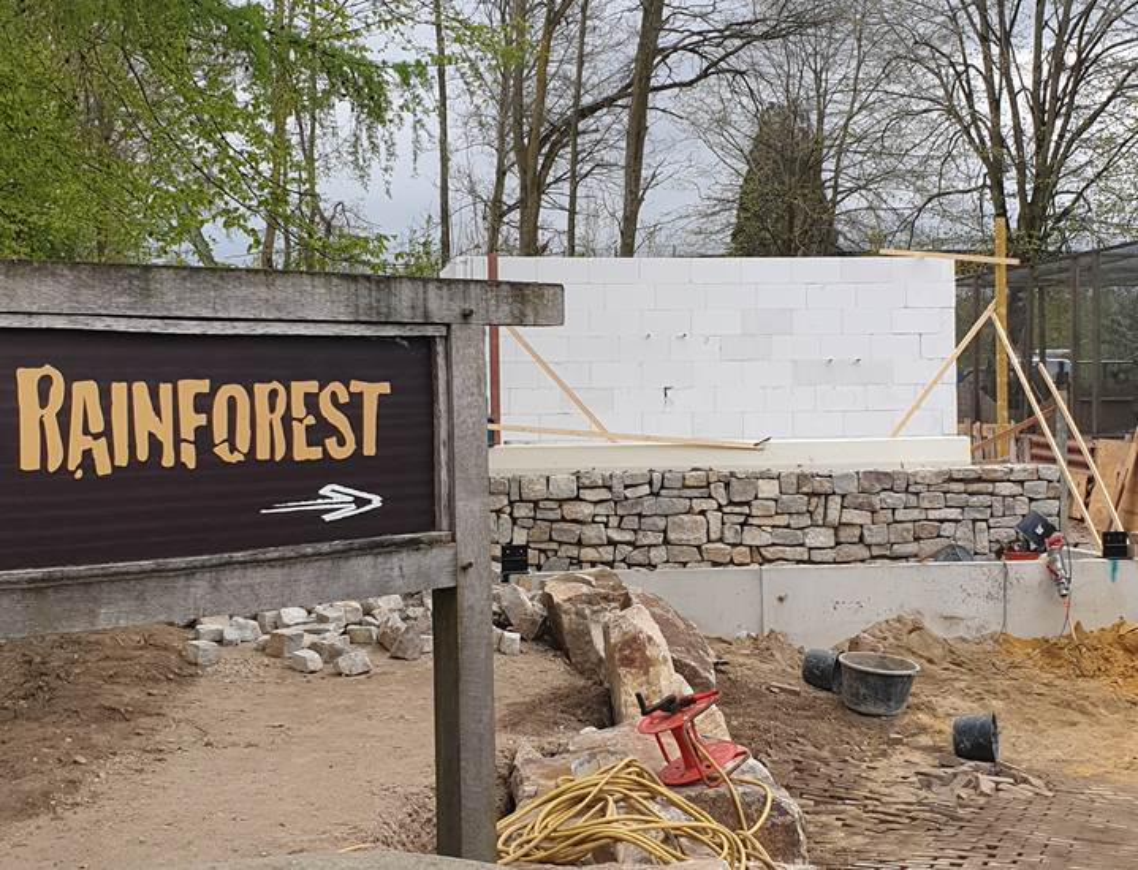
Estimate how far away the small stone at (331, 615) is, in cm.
844.9
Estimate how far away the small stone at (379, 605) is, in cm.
862.5
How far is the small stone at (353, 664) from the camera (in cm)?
741.4
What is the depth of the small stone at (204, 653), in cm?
734.0
